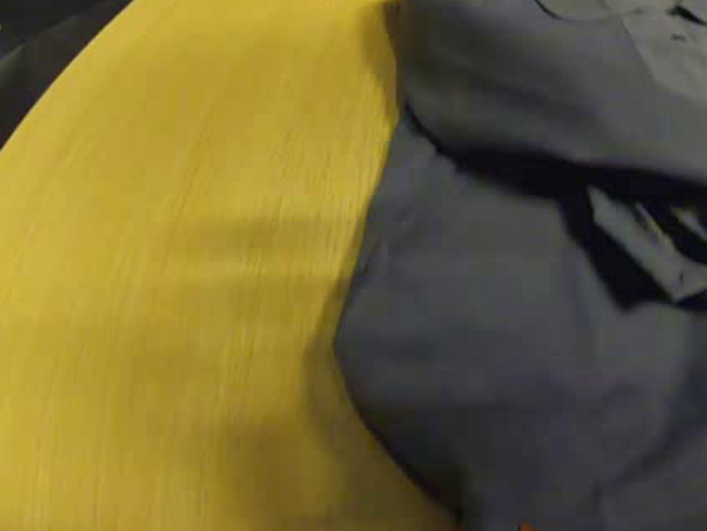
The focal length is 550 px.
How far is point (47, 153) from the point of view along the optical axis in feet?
1.146

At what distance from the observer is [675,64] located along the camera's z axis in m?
0.338

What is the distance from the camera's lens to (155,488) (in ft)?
0.638

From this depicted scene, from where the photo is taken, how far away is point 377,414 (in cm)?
19.1

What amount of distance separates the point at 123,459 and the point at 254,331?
0.088 meters

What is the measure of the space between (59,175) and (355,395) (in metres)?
0.276

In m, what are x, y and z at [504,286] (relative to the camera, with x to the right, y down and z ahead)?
(0.062, 0.010, 0.214)

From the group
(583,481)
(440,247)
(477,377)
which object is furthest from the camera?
(440,247)

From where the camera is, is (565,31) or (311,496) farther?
(565,31)

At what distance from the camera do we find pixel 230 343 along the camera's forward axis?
230mm

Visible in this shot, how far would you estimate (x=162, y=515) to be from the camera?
18.7 cm

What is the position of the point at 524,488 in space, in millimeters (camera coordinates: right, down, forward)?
(55, 86, 161)

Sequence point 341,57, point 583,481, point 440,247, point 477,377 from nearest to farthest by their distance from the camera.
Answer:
point 583,481, point 477,377, point 440,247, point 341,57

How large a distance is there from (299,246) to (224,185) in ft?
0.233

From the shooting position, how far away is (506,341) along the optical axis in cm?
19.8

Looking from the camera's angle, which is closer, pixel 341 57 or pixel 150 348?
pixel 150 348

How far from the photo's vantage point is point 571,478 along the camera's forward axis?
0.162m

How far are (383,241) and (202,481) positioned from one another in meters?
0.140

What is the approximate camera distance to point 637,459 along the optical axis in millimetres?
161

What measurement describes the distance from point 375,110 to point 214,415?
21.6 centimetres

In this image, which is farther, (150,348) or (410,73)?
(410,73)

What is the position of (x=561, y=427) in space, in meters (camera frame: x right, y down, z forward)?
(0.073, 0.067, 0.174)

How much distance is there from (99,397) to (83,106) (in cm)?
28.4
